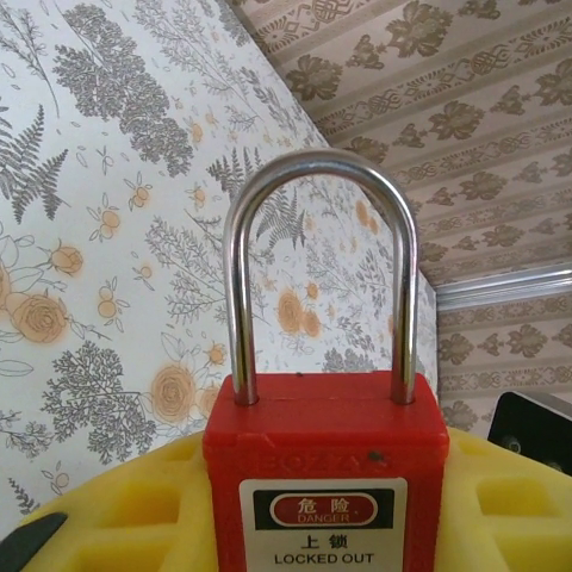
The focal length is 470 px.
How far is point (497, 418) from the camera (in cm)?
18.2
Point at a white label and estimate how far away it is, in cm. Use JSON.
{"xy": [302, 524], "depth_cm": 7.7}
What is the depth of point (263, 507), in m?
0.076
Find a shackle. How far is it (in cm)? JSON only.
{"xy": [312, 161], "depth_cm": 6.9}
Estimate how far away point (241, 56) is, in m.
0.485
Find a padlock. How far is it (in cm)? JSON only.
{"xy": [325, 461], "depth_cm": 7.4}
